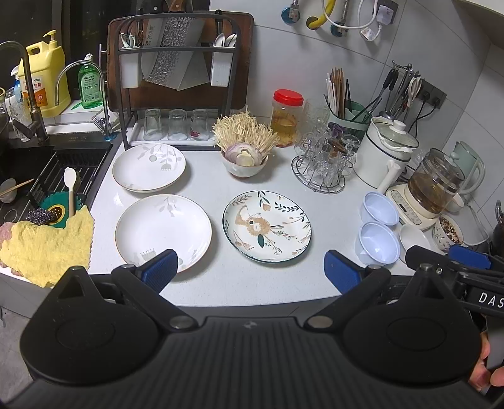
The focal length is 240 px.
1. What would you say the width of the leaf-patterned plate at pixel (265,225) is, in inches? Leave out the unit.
7.3
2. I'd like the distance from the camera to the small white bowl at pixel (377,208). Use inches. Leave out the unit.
24.1
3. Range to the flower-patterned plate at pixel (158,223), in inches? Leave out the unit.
18.1
